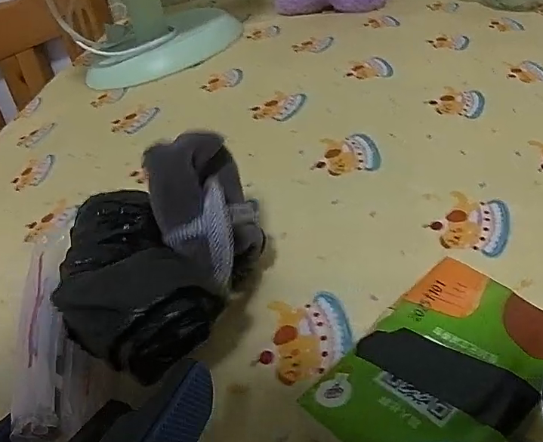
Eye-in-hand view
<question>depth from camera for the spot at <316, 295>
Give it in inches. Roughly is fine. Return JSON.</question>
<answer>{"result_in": 7}</answer>
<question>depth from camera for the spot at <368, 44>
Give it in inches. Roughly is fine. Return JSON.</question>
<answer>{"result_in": 15}</answer>
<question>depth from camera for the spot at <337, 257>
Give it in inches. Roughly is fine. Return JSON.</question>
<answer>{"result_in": 8}</answer>
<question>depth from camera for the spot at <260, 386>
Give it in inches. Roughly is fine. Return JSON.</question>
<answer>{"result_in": 6}</answer>
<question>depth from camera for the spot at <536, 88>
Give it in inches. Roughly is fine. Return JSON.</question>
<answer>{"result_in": 11}</answer>
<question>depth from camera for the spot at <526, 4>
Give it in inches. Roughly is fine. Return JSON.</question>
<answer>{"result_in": 16}</answer>
